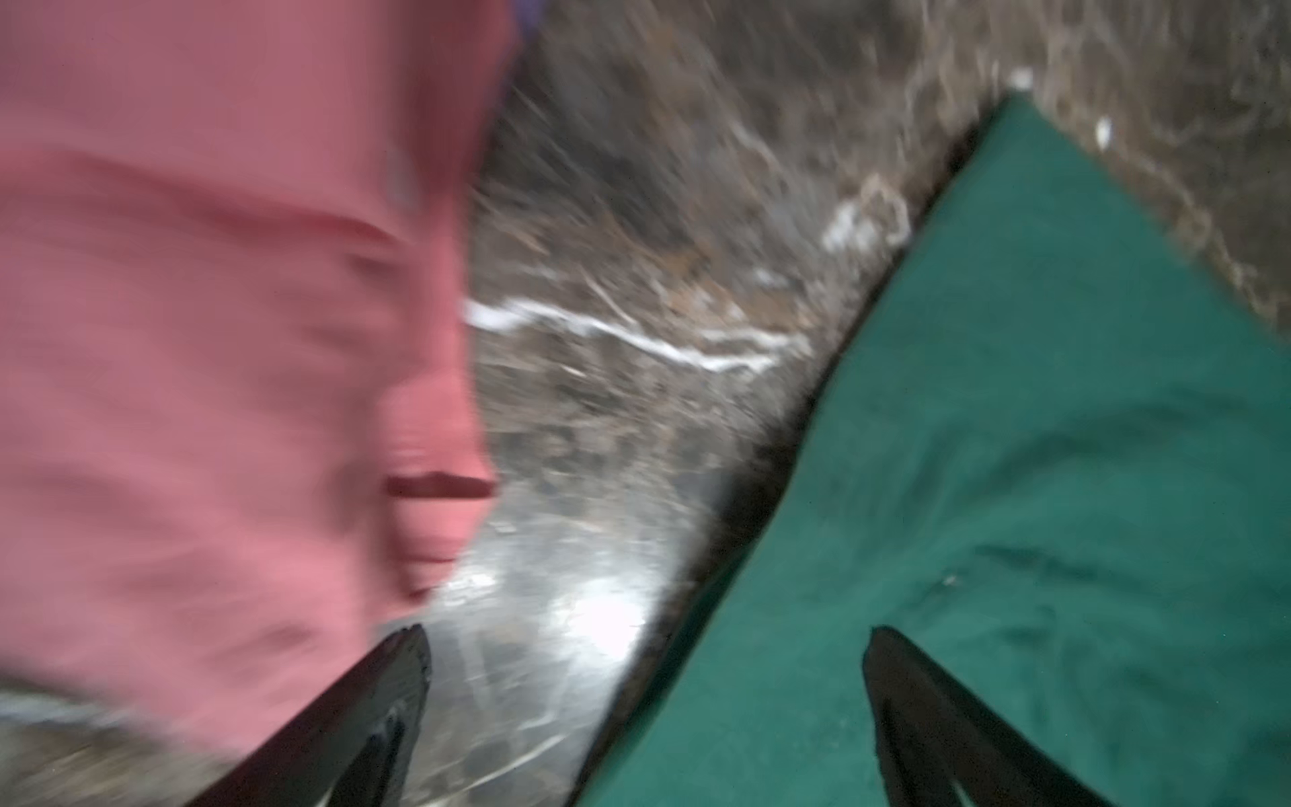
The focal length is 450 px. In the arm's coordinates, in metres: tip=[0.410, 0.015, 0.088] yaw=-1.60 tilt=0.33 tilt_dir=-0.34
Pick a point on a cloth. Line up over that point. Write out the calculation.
Cloth: pixel (1037, 502)
Spot straight below the gripper: (614, 509)
Error right in the picture: about 0.157 m
Error up in the picture: about 0.001 m
Picture right, in the arm's axes = (cos(yaw), sin(yaw)) = (cos(-1.60), sin(-1.60)) = (-0.029, -1.000)
Picture up, in the arm's axes = (-sin(yaw), cos(yaw)) = (1.000, -0.029)
Move = error right * picture right + error up * picture up = 0.157 * (-0.029, -1.000) + 0.001 * (1.000, -0.029) = (-0.004, -0.157) m
Goal = tip + move = (0.410, 0.015) + (-0.004, -0.157) = (0.406, -0.142) m
Length of the move = sqrt((-0.004)^2 + (-0.157)^2) = 0.157 m
Lined up to begin with (within 0.02 m)? 0.157 >= 0.02, so no
